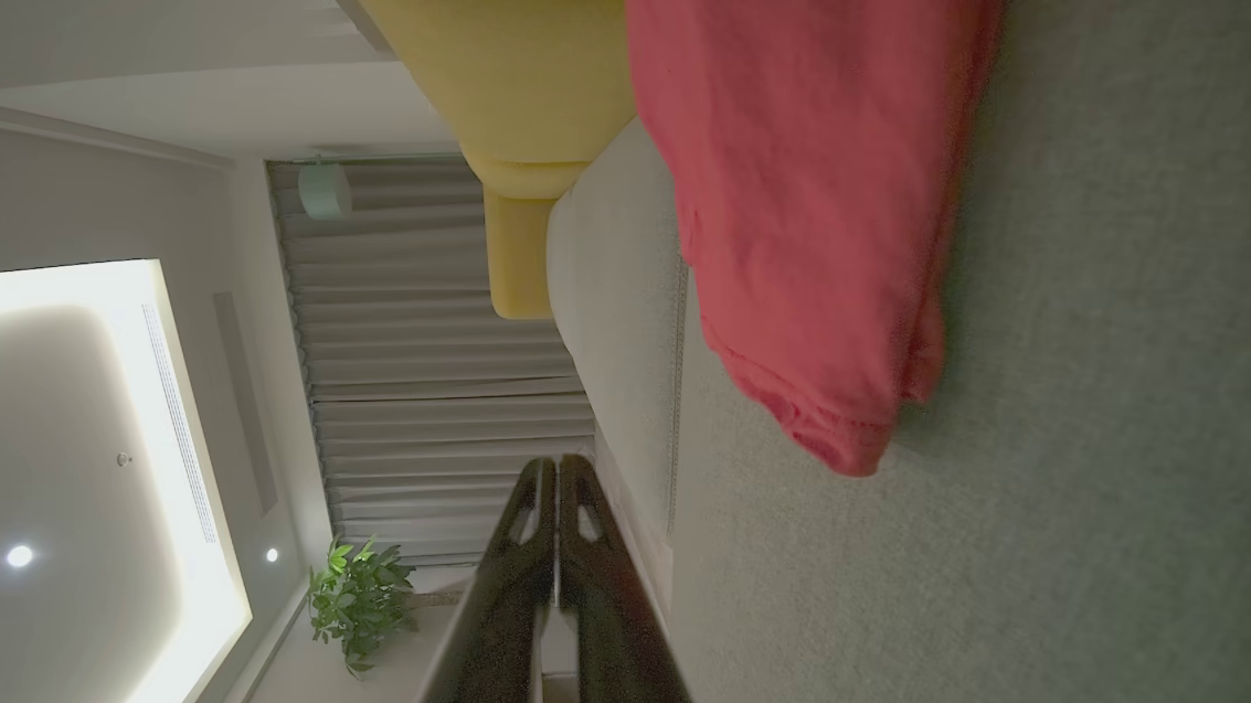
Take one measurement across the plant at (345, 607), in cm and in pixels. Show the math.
Physical size ~ 66.6 cm
Edges: (313, 636), (399, 563)
Apparent size = sqrt((399 - 313)**2 + (636 - 563)**2) = 113 px
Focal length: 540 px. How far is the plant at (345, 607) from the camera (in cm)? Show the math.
Depth = focal length * physical size / apparent size = 540 * 66.6 / 113 = 318.3 cm
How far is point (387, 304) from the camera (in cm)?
367.6
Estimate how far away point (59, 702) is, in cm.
205.5
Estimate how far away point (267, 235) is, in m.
3.450
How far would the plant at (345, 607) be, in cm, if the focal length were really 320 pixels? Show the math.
Depth = focal length * physical size / apparent size = 320 * 66.6 / 113 = 188.6 cm
